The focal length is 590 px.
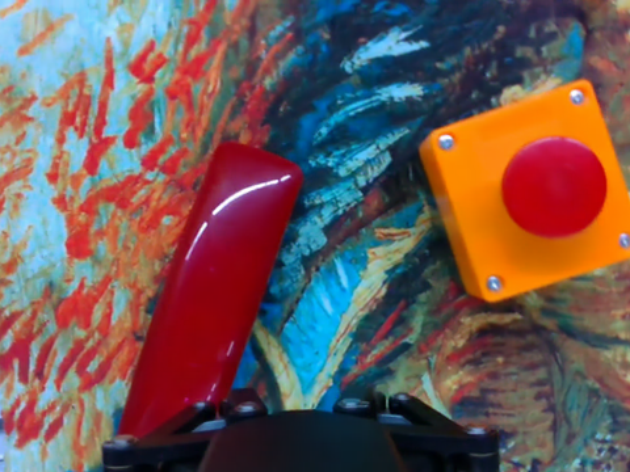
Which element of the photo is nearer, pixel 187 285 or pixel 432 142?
pixel 432 142

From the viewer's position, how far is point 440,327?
32.3 cm

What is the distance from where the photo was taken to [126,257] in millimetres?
326

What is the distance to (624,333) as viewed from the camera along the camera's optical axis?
0.319m

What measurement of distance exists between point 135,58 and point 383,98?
13.8 centimetres

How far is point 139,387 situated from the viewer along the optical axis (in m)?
0.289

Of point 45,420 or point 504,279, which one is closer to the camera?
point 504,279

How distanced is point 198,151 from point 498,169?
159 millimetres

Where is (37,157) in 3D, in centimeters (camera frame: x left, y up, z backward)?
(15.4, 4.3, -32.8)

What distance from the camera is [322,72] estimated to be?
323 mm

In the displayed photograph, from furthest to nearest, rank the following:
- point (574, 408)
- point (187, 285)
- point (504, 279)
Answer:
point (574, 408) → point (187, 285) → point (504, 279)

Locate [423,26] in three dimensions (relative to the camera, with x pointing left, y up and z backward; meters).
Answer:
(-0.058, 0.112, -0.322)

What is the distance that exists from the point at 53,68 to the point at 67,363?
0.536ft

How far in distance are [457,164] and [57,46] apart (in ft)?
0.746

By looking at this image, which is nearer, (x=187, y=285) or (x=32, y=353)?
(x=187, y=285)

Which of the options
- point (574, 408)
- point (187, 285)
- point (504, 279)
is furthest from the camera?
point (574, 408)

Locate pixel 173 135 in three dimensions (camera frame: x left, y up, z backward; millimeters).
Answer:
(78, 55, -326)

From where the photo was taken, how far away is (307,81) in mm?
324

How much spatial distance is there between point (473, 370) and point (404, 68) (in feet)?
0.547

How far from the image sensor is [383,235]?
0.321 m

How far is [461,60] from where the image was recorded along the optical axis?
0.321 metres

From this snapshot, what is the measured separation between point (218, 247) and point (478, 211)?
123 millimetres

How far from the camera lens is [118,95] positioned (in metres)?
0.327
